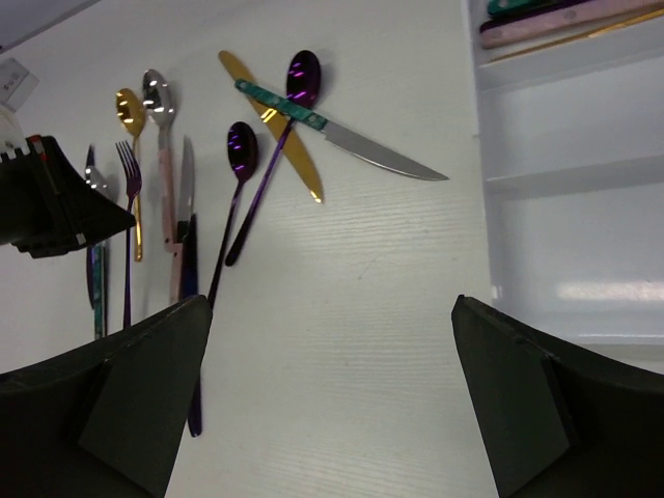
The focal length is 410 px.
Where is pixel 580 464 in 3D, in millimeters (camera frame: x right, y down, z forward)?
(45, 38, 72)

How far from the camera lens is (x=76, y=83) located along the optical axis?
56.7 centimetres

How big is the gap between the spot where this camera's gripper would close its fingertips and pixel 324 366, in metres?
0.196

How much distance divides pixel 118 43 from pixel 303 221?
395 millimetres

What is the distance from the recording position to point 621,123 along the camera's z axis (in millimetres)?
257

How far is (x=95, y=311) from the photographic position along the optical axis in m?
0.460

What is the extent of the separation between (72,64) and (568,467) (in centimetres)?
72.1

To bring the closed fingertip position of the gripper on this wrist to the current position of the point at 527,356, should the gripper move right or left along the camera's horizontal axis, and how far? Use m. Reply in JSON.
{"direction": "right", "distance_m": 0.044}

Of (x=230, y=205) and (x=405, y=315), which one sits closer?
(x=405, y=315)

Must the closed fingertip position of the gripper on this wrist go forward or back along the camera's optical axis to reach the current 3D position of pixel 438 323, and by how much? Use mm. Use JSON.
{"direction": "forward", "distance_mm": 145}

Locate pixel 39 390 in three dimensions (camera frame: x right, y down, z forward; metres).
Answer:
(-0.047, 0.023, 0.065)

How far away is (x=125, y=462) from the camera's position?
91 mm

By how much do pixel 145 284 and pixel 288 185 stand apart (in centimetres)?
20.0

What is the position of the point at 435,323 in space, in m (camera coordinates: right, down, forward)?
(0.077, 0.055, 0.295)

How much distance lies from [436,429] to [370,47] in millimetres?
312

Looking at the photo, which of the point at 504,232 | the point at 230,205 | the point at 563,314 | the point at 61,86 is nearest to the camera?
the point at 563,314

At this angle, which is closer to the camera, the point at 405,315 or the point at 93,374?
the point at 93,374

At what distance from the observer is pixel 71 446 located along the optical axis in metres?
0.073

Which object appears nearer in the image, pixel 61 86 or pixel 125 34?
pixel 125 34

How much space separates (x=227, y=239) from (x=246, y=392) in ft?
0.470

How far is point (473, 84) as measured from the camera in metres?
0.265

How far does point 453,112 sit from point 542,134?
0.066 metres

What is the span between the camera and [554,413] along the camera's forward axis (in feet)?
0.261

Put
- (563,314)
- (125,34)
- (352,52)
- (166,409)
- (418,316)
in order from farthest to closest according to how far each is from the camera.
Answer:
(125,34) → (352,52) → (418,316) → (563,314) → (166,409)

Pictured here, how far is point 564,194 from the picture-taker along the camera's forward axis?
266mm

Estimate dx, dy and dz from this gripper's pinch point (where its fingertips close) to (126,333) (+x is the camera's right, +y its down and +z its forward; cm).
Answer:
(-5.2, 0.1, -4.5)

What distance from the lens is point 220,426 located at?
368mm
